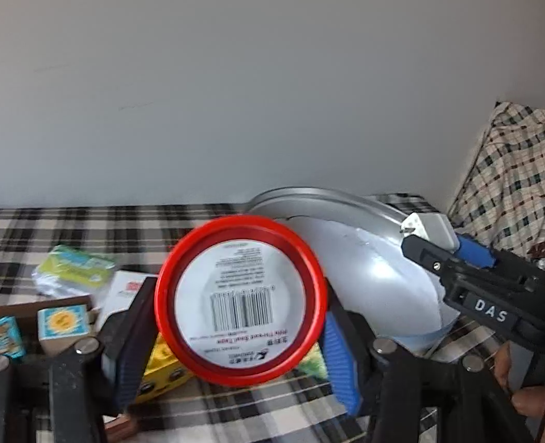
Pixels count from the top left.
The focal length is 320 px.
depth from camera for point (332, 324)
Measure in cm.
The camera is 9.5 cm from point (332, 324).
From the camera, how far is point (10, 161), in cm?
It's 31.3 cm away.
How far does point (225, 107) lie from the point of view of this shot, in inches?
I'd say 16.3 in.
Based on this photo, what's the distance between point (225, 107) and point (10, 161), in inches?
Roughly 12.4 in.
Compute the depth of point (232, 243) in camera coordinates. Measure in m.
0.102 m from the camera.
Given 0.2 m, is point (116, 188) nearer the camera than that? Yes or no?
No
